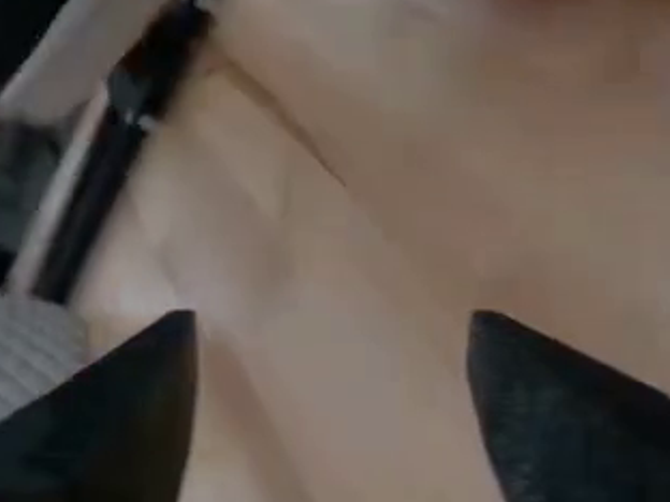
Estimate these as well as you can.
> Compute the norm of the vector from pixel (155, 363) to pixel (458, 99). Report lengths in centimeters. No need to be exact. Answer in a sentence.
The direct distance between pixel (155, 363) and pixel (458, 99) works out to 25 centimeters.
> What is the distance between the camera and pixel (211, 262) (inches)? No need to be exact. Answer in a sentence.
Looking through the camera, pixel (211, 262) is about 17 inches away.
